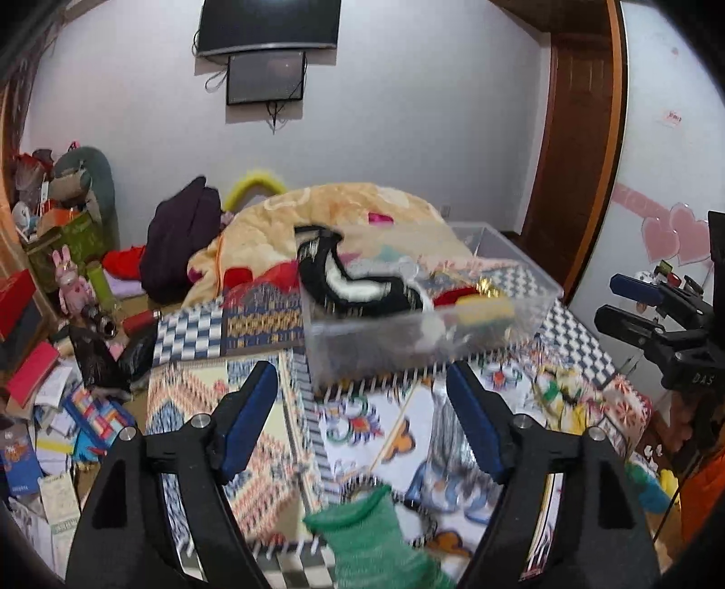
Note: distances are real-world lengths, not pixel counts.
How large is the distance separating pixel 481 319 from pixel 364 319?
10.7cm

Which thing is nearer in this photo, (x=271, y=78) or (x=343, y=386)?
(x=343, y=386)

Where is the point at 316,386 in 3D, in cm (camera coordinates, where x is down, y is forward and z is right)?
(7.9, 22.5, -4.0)

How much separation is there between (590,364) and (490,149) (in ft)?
6.586

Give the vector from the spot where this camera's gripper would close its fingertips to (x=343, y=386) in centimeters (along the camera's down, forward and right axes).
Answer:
(4.6, 10.3, -1.7)

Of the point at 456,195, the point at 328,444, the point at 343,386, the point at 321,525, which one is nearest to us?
the point at 321,525

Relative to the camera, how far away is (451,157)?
169.3 cm

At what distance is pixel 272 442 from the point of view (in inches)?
7.28

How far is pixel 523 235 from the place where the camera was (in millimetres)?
2224

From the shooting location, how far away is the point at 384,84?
1284mm

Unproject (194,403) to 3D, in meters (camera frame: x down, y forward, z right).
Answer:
(0.098, 0.201, -0.150)

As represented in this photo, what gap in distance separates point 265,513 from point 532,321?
300mm

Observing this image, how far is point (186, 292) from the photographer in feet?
2.240

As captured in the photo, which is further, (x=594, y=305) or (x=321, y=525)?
(x=594, y=305)

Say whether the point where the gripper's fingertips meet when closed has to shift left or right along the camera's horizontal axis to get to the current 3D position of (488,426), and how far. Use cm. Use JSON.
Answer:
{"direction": "right", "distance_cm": 3.7}

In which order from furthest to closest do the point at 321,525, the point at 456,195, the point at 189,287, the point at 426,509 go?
the point at 456,195 → the point at 189,287 → the point at 426,509 → the point at 321,525

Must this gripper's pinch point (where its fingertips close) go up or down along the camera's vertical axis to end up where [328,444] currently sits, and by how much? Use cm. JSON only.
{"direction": "down", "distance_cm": 8.0}

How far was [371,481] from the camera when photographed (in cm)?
16.4

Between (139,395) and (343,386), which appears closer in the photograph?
(343,386)

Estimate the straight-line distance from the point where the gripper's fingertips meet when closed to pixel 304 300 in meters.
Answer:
0.088

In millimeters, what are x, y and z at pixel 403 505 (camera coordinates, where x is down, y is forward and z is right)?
(145, 148, 27)

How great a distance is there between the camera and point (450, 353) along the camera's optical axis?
0.250m

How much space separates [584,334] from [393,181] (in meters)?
1.587

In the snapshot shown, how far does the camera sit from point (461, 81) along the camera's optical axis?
4.507ft

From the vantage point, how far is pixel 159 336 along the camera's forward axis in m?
0.256

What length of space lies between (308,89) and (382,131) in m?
0.505

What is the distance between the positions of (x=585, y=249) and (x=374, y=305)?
147.0cm
